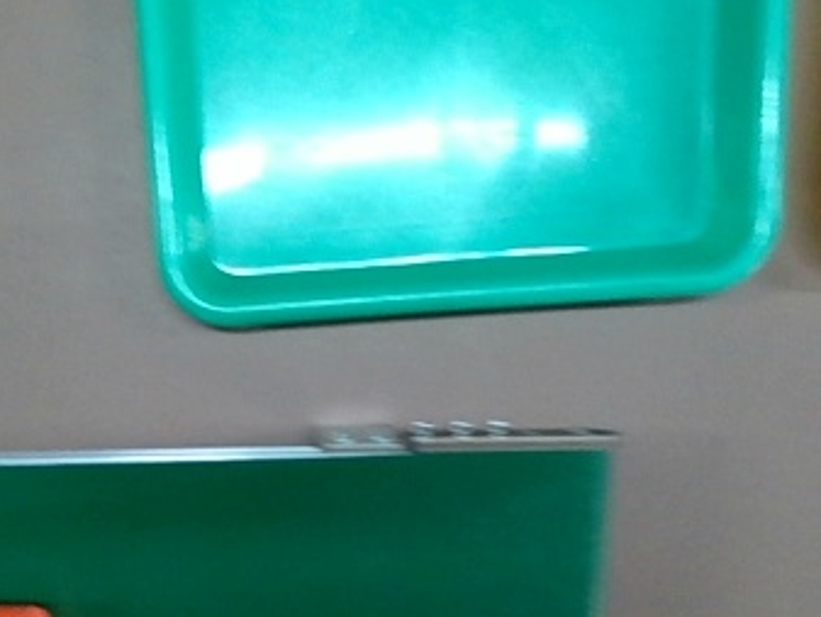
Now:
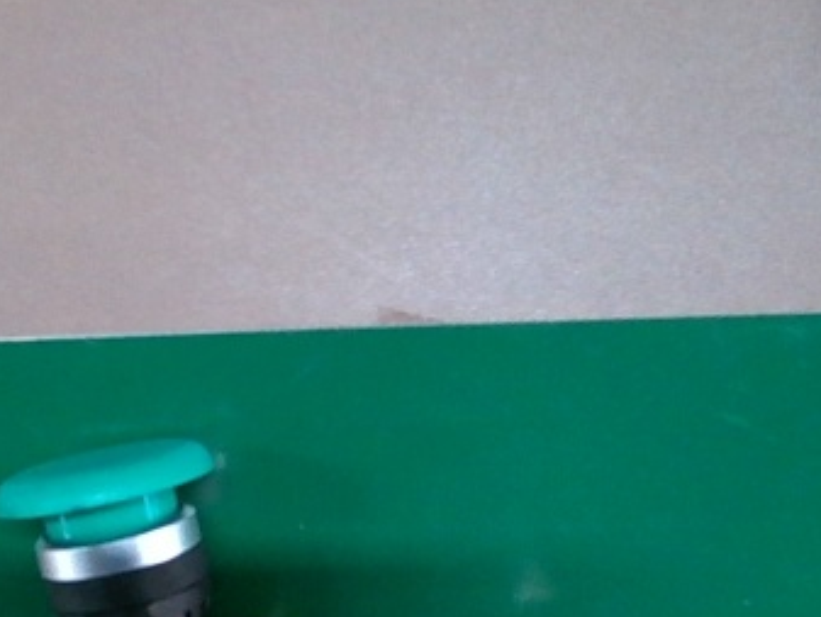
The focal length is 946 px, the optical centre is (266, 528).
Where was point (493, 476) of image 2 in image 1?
out of view
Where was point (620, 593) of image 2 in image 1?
out of view
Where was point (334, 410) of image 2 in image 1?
out of view
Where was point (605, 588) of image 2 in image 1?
out of view
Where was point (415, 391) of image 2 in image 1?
out of view
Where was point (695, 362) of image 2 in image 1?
out of view
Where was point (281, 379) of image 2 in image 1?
out of view
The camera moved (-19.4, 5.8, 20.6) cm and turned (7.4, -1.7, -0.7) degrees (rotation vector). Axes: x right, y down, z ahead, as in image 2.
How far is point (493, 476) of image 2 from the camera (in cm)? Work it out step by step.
In image 1: out of view, so can't triangulate
Depth by eye ~ 17.5 cm
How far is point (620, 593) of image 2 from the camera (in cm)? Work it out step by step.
In image 1: out of view, so can't triangulate
Depth by eye ~ 17.5 cm
